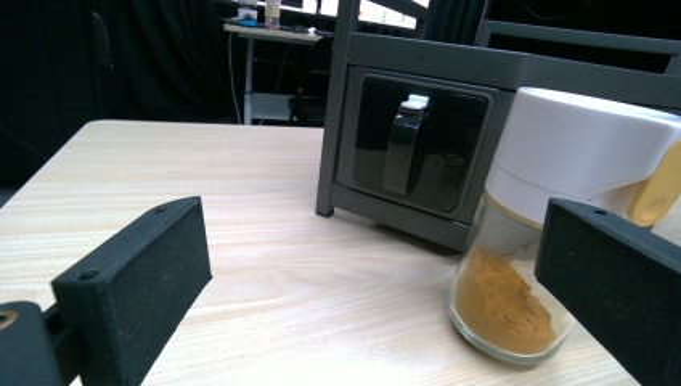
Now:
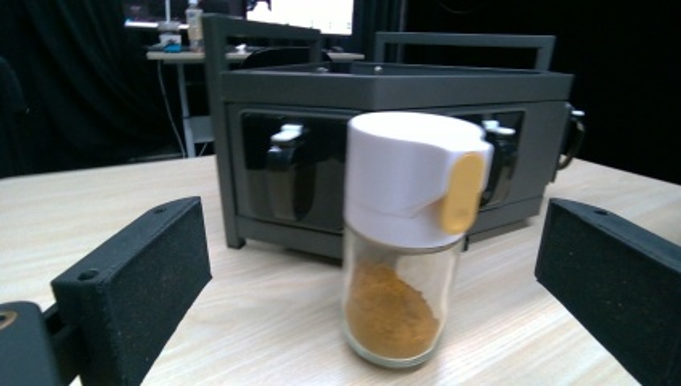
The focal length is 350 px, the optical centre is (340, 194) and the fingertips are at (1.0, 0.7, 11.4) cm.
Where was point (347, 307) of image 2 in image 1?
[459, 290]
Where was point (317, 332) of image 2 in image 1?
[417, 311]
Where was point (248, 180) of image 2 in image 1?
[355, 147]
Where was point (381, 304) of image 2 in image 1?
[500, 293]
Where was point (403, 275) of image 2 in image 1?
[518, 269]
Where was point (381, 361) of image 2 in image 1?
[494, 351]
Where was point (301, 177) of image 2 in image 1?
[415, 152]
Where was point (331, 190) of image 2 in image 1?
[440, 171]
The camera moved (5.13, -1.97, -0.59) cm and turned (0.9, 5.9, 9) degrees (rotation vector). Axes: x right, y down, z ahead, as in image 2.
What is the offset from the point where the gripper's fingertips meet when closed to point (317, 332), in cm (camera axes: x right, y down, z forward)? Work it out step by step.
In image 1: (417, 311)
Lens distortion: small
Corrected for the turn = (417, 311) rotated by (-0.9, -5.9, -9) degrees = (398, 304)
Parallax in x = 398 − 317 = 81 px
Pixels from centre = 398 − 340 = 58 px
Depth = (focal length × move right − pixels from centre × move ahead) ÷ parallax = (350 × 5.13 − 58 × (-0.59)) ÷ 81 = (1795.5 − (-34.22)) ÷ 81 = 1829.72 ÷ 81 = 22.6 cm
Right of the camera = (x − centre x) × depth ÷ focal length = (317 − 340) × 22.6 ÷ 350 = -1.5 cm
Down from the camera = (y − centre y) × depth ÷ focal length = (332 − 194) × 22.6 ÷ 350 = 8.9 cm
Offset = (right, down, depth) − fingertips = (-1.5, 8.9, 22.6) − (1.0, 0.7, 11.4) = (-2.5, 8.2, 11.2) cm
Is that point where the fingertips would close? no
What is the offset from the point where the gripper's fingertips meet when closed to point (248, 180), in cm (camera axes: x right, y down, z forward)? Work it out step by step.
In image 1: (355, 147)
Lens distortion: small
Corrected for the turn = (355, 147) rotated by (-0.9, -5.9, -9) degrees = (312, 154)
Parallax in x = 312 − 248 = 64 px
Pixels from centre = 312 − 340 = -28 px
Depth = (focal length × move right − pixels from centre × move ahead) ÷ parallax = (350 × 5.13 − (-28) × (-0.59)) ÷ 64 = (1795.5 − 16.52) ÷ 64 = 1778.98 ÷ 64 = 27.8 cm
Right of the camera = (x − centre x) × depth ÷ focal length = (248 − 340) × 27.8 ÷ 350 = -7.3 cm
Down from the camera = (y − centre y) × depth ÷ focal length = (180 − 194) × 27.8 ÷ 350 = -1.1 cm
Offset = (right, down, depth) − fingertips = (-7.3, -1.1, 27.8) − (1.0, 0.7, 11.4) = (-8.3, -1.8, 16.4) cm
Is that point where the fingertips would close? no
